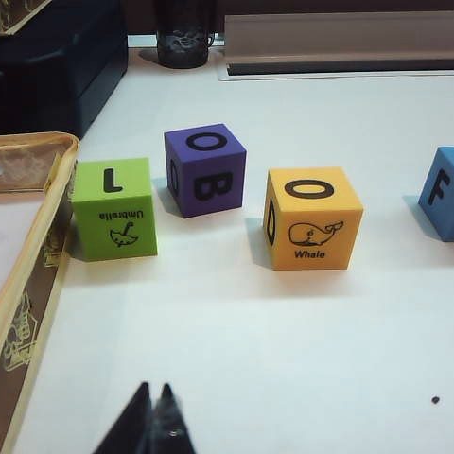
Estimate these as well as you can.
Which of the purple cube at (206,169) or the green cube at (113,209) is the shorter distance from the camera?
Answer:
The green cube.
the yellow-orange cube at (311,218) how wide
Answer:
~6.8 cm.
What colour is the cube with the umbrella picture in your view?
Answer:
The cube with the umbrella picture is green.
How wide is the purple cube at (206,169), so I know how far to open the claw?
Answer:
~6.5 cm.
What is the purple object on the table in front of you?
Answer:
A letter block
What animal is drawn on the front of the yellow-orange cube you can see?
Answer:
A whale is drawn on it in black.
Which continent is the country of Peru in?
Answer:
South America
